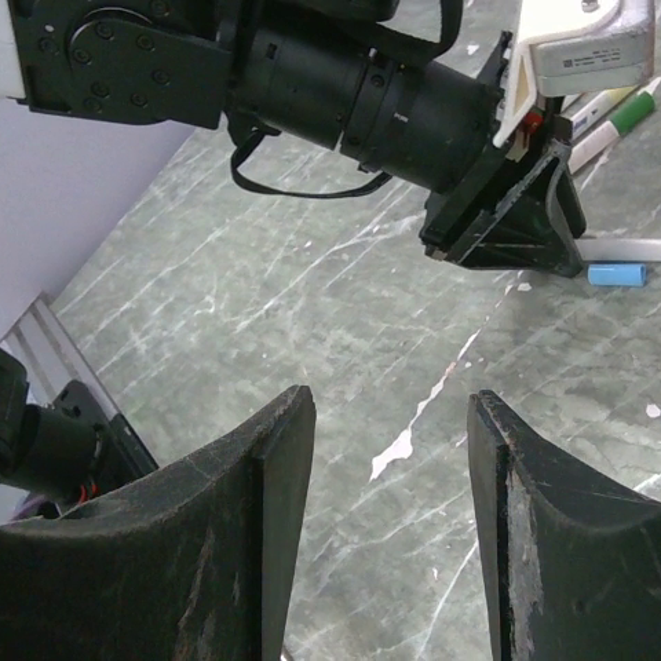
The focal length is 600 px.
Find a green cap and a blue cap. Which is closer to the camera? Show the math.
Green cap: pixel (636, 109), depth: about 38.7 cm
Blue cap: pixel (607, 274), depth: about 34.1 cm
Depths: 34.1 < 38.7
Answer: blue cap
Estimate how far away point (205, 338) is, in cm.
50.9
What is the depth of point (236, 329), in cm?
49.5
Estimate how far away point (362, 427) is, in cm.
38.4
